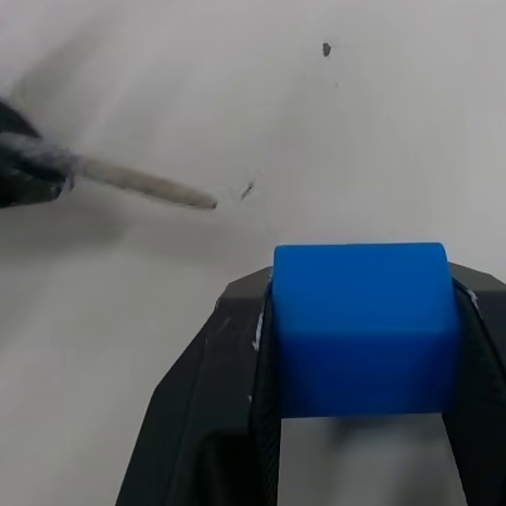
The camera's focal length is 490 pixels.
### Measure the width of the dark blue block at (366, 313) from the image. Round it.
3 cm.

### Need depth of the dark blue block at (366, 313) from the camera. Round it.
8 cm.

